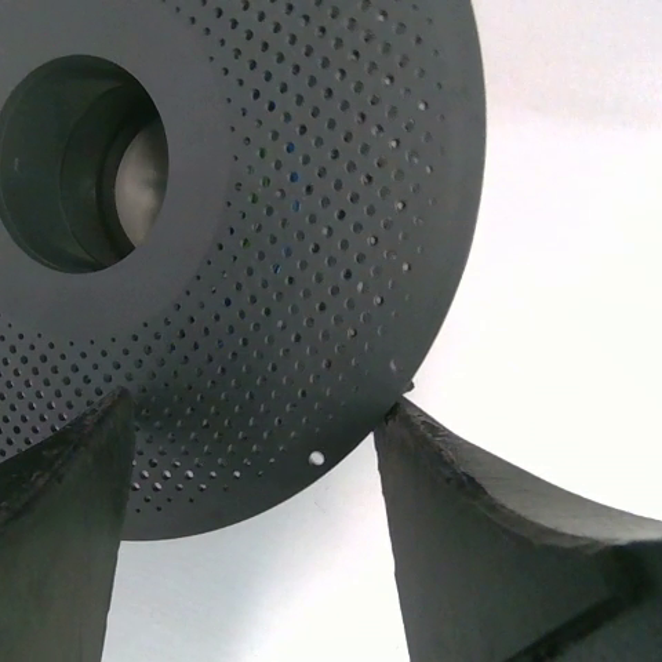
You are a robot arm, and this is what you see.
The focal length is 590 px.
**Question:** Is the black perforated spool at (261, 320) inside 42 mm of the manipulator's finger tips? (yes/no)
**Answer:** yes

